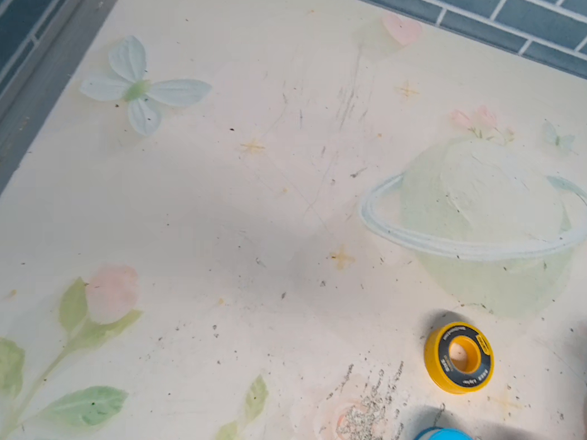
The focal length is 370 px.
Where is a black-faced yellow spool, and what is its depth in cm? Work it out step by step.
Position in the image: (459, 361)
Opposite edges: (425, 358), (493, 358)
Size in pixels = 493 - 425 = 68 px
Real size ~ 5.9 cm
Distance from the camera = focal length * real size / size in pixels = 370 * 5.9 / 68 = 32.1 cm
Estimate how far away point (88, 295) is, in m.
0.297
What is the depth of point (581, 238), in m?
0.413
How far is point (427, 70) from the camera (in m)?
0.464
